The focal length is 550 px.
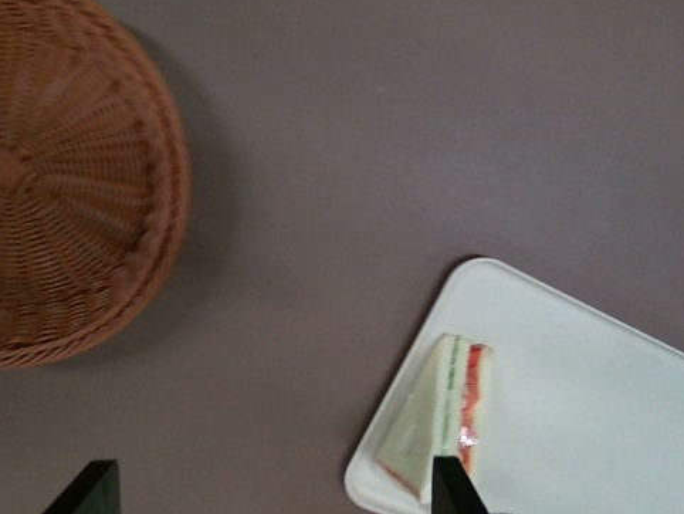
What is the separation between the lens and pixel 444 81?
455 mm

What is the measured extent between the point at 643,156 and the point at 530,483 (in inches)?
12.82

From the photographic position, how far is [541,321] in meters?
0.501

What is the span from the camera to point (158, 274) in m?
0.418

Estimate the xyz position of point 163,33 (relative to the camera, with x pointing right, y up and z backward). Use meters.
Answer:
(-0.140, 0.176, -0.433)

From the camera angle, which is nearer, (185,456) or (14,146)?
(14,146)

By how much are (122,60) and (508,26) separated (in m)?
0.303

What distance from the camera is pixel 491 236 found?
19.03 inches

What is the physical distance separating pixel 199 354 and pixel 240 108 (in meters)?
0.215

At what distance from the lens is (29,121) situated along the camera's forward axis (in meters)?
0.428

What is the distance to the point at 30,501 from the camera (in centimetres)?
50.8

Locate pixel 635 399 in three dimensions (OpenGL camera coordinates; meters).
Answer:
(0.283, -0.137, -0.522)

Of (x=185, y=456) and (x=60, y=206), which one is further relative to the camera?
(x=185, y=456)

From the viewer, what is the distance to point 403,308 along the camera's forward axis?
1.616 feet

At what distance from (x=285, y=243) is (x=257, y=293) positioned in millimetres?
50

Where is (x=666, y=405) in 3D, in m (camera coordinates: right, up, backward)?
(0.316, -0.144, -0.526)

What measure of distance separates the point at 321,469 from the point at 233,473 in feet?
0.268

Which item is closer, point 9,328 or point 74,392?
point 9,328

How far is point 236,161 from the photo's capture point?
0.457m

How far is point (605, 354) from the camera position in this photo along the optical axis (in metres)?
0.511

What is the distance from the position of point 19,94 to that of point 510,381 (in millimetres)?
478
